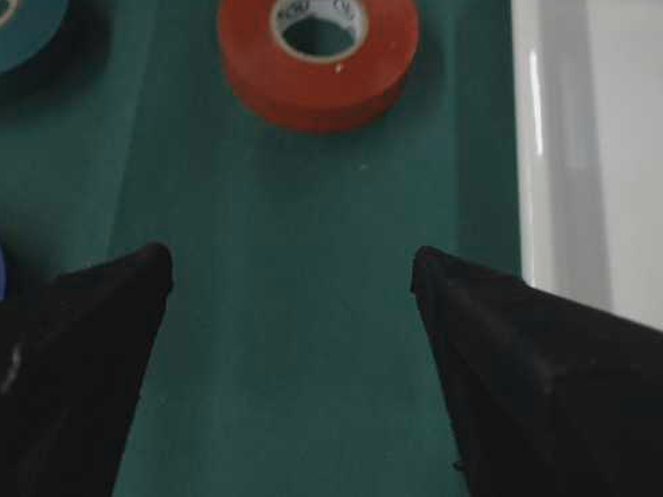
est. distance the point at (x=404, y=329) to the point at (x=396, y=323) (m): 0.004
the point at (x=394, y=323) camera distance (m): 0.294
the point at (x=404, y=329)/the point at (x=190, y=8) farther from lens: point at (x=190, y=8)
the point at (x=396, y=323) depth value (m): 0.294
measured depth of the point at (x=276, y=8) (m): 0.321
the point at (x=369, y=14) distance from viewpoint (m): 0.323
